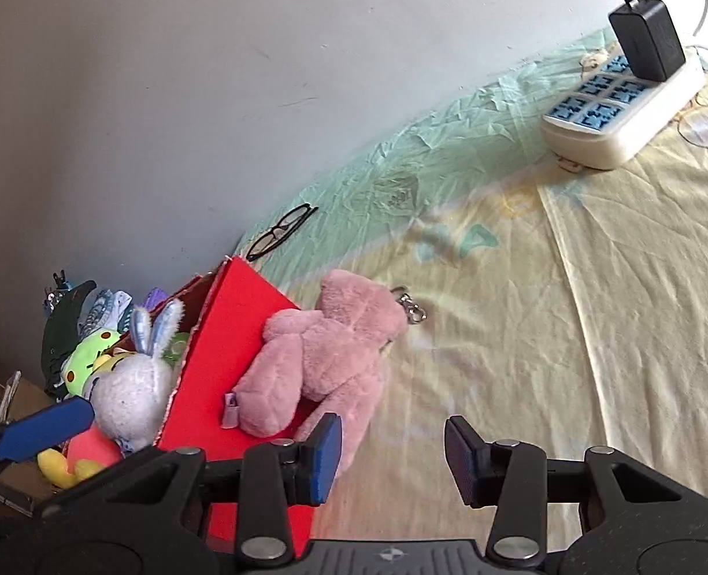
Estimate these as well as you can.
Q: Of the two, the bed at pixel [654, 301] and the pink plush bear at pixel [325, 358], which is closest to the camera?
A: That would be the bed.
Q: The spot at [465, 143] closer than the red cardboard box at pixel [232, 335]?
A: No.
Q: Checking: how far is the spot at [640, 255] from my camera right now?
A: I'd estimate 23 centimeters.
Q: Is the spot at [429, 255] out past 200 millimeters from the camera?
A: Yes.
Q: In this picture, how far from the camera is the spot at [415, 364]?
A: Somewhere near 31 centimeters.
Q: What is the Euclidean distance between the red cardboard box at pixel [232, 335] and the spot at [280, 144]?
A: Approximately 46 centimeters.
